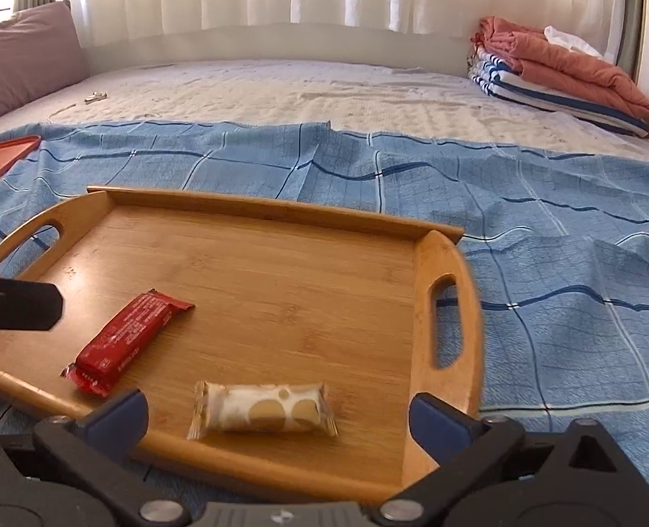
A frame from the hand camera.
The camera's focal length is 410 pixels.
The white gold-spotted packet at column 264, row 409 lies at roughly 0.188 meters from the camera.
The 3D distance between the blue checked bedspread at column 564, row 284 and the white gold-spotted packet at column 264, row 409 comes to 0.254 meters.
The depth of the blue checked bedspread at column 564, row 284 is 0.295 meters.
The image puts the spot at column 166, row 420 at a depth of 0.193 meters.
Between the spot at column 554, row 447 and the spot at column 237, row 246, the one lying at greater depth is the spot at column 237, row 246.
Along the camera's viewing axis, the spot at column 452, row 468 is 0.068 meters out.
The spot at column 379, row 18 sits 1.251 meters from the camera.
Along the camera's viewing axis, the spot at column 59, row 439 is 0.068 meters out.
